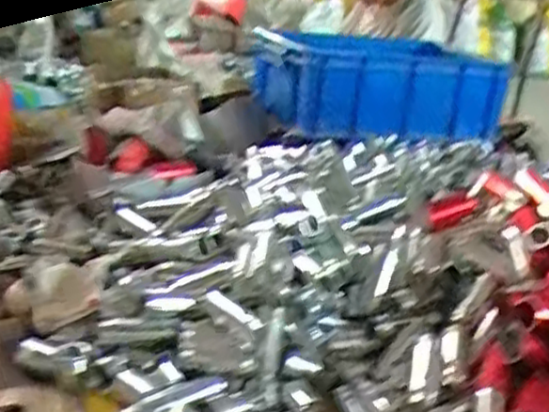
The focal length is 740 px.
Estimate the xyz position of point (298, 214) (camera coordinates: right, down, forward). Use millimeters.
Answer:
(24, 9, 754)

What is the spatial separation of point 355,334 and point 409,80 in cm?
55.4

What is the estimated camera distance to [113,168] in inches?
35.97

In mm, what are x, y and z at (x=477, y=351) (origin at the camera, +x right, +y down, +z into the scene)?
(186, 133, 679)

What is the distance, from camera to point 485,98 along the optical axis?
1224 mm

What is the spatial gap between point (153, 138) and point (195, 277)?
1.348 ft

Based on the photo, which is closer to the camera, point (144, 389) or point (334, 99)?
point (144, 389)

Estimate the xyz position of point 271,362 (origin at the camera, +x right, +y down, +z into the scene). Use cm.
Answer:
(-0.3, 14.2, 67.1)

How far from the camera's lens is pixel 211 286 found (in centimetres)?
70.2

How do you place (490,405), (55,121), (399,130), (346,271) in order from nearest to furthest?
(490,405)
(346,271)
(55,121)
(399,130)

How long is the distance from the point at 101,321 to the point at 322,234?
23.6 cm

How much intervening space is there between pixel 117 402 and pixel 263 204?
26.9 cm

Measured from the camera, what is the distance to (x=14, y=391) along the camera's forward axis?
0.650m

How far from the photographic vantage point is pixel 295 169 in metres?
0.892

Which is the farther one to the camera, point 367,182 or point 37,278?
point 367,182

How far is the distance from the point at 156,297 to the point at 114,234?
7.64 inches

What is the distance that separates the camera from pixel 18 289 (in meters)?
0.765

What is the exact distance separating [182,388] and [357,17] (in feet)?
5.766

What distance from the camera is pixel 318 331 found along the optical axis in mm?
691

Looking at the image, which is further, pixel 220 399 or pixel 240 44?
pixel 240 44

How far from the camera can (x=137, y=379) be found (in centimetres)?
64.7

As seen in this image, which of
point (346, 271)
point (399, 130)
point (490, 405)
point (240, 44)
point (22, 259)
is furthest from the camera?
point (240, 44)

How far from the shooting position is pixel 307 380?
68.7cm
